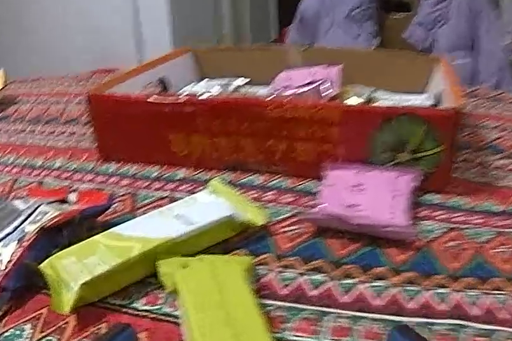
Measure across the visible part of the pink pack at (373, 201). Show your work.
Real size ≈ 6.4 cm
Opposite edges: (317, 194), (412, 206)
Size in the image = sqrt((412 - 317)^2 + (206 - 194)^2) = 96 px
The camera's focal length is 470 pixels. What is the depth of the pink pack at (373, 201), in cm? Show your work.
Distance = focal length * real size / size in the image = 470 * 6.4 / 96 = 31.3 cm
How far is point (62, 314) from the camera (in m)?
0.25
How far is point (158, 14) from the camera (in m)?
2.67
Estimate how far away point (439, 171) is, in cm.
34.0
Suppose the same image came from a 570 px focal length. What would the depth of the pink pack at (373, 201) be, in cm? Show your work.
Distance = focal length * real size / size in the image = 570 * 6.4 / 96 = 38.0 cm
